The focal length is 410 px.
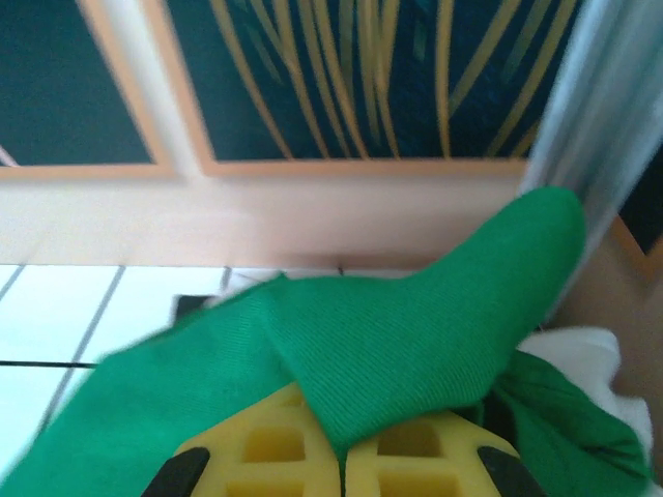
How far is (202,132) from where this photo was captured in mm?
260

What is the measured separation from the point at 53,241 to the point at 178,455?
0.36 m

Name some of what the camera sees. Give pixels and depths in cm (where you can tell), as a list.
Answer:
- green t-shirt (414, 321)
- metal post (606, 134): 20.7 cm

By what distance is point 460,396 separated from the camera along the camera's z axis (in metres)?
0.07

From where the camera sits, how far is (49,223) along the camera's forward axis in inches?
13.10

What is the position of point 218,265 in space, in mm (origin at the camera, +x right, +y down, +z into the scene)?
(-99, 11, 359)

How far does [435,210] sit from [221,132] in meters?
0.16

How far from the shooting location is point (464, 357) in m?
0.07

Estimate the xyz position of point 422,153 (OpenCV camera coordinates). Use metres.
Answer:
(0.058, -0.063, 0.261)

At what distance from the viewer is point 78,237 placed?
1.130 ft

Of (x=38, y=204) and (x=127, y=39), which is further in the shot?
(x=38, y=204)

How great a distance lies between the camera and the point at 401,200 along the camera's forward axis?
289mm

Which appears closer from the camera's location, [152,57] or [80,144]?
[152,57]

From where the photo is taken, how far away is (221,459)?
60 millimetres

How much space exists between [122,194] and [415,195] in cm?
21.6

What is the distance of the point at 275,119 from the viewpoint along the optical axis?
250mm

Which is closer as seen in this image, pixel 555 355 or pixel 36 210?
pixel 555 355
